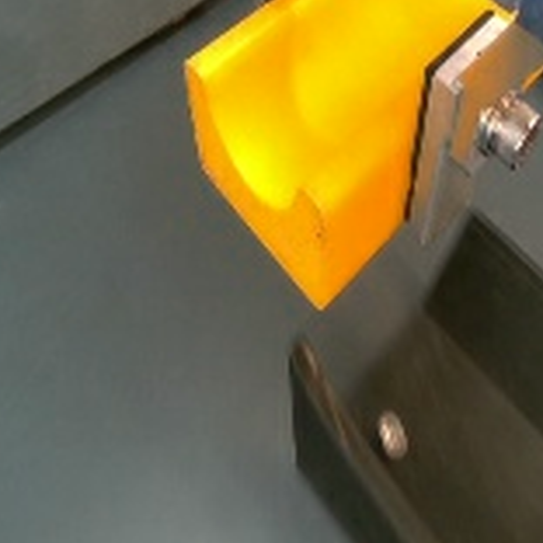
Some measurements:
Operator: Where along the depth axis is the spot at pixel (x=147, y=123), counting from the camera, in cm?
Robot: Approximately 31.1cm
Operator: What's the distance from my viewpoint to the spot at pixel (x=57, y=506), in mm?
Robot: Approximately 223mm
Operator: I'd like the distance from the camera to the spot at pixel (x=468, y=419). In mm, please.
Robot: Approximately 217mm
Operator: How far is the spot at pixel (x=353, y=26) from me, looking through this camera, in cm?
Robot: Approximately 14.3cm
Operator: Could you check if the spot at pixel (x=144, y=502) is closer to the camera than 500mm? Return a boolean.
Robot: True
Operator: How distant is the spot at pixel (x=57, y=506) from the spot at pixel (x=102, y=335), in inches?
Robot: Approximately 2.2in
